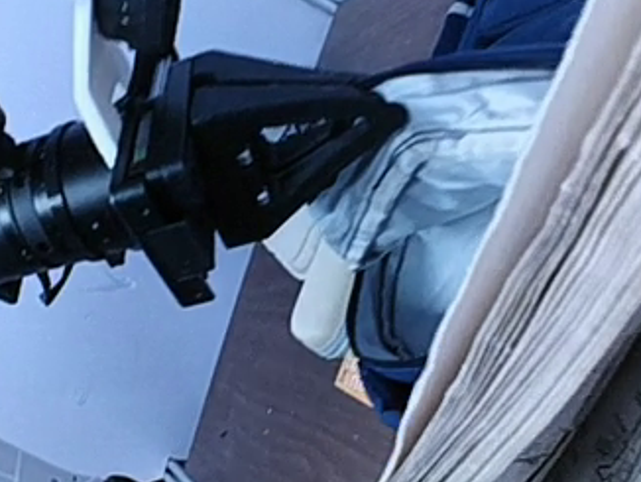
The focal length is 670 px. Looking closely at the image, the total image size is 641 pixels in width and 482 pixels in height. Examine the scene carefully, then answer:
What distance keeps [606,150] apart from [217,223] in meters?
0.186

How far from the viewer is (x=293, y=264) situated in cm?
64.5

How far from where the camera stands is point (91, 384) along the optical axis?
83.2 centimetres

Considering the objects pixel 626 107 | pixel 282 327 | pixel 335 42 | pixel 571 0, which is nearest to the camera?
pixel 626 107

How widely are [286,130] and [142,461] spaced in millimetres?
718

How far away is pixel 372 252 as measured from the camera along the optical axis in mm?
293

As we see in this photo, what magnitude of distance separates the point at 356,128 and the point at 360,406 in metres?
0.337

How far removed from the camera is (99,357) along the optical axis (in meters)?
0.839

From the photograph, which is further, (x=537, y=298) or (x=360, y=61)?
(x=360, y=61)

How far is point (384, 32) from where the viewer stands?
0.764 metres

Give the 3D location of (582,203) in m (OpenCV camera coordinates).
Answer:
(0.036, -0.005, 0.087)

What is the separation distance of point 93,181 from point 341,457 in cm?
36.4

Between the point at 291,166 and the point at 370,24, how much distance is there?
2.003 feet

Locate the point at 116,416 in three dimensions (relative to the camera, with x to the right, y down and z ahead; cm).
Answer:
(-27.2, 23.4, 84.5)

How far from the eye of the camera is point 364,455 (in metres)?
0.502

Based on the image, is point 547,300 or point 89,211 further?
point 89,211

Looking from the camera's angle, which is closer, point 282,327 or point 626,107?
point 626,107

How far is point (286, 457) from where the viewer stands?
2.001ft

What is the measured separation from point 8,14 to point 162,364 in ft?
1.699

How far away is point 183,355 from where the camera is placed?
89.0 cm

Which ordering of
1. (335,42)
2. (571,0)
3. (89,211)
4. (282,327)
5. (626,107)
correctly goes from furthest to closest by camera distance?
(335,42), (282,327), (571,0), (89,211), (626,107)

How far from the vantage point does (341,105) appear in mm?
238

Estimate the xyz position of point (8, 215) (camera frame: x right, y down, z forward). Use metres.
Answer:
(-0.125, -0.009, 0.248)
